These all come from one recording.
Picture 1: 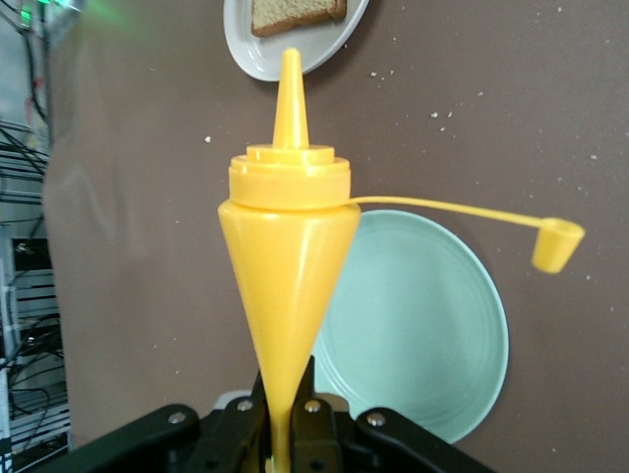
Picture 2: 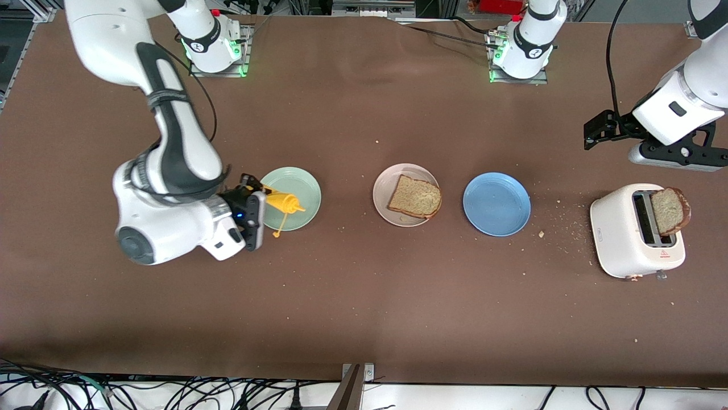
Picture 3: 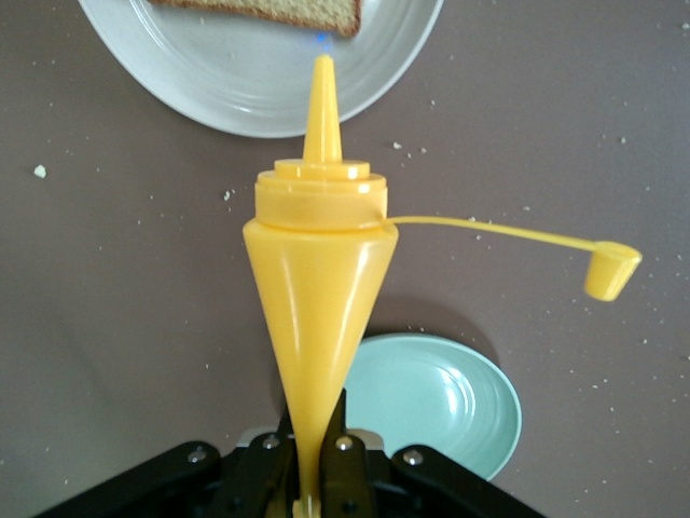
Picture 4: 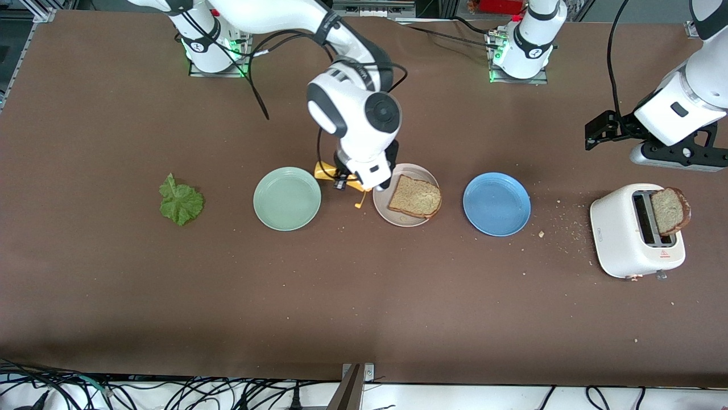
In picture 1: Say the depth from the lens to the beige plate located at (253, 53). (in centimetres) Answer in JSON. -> {"value_cm": 43.6}
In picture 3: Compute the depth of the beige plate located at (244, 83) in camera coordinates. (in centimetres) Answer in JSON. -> {"value_cm": 25.4}
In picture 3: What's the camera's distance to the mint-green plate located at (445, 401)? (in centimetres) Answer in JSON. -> {"value_cm": 35.8}
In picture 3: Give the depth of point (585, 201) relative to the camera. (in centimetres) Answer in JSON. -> {"value_cm": 29.0}
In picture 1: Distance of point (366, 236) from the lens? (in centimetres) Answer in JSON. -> {"value_cm": 34.7}
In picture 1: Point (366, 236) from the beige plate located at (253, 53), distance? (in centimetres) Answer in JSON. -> {"value_cm": 25.5}
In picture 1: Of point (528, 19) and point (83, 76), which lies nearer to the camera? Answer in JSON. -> {"value": "point (528, 19)"}
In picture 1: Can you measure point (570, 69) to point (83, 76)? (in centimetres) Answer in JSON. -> {"value_cm": 77.1}
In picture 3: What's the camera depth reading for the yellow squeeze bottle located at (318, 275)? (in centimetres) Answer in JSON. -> {"value_cm": 11.1}
